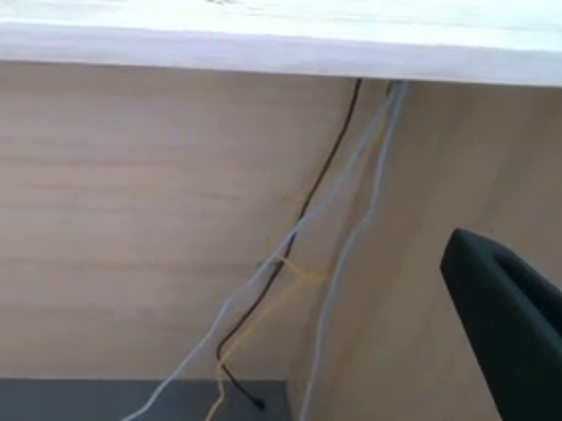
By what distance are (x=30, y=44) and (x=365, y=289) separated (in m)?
0.723

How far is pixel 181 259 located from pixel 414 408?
39.7 centimetres

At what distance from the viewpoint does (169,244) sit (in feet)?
3.174

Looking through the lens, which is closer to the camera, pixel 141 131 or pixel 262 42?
pixel 262 42

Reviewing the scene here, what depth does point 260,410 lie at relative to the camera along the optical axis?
3.865ft

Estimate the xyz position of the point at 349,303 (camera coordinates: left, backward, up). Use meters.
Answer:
(-0.094, -0.975, -0.135)

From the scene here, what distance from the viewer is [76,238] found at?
0.929 m

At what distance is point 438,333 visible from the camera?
76.4 cm

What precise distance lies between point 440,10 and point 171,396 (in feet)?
3.202

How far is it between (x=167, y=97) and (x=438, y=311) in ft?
1.315

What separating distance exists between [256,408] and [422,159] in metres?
0.595

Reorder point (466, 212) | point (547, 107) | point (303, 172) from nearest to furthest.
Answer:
point (547, 107) → point (466, 212) → point (303, 172)

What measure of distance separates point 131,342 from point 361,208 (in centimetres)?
46.4

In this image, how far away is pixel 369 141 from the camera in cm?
87.8

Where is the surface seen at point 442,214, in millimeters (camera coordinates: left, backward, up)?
(-169, -765, -6)

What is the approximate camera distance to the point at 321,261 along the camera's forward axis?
3.406ft

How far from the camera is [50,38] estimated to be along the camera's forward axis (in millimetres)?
270

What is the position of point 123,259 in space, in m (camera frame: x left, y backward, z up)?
(0.240, -0.974, -0.074)

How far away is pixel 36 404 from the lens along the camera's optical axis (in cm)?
106.8

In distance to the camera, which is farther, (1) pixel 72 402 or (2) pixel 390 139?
(1) pixel 72 402

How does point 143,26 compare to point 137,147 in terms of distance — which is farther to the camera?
point 137,147

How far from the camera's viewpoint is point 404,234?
2.743ft

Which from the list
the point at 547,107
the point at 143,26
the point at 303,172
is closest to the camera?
the point at 143,26
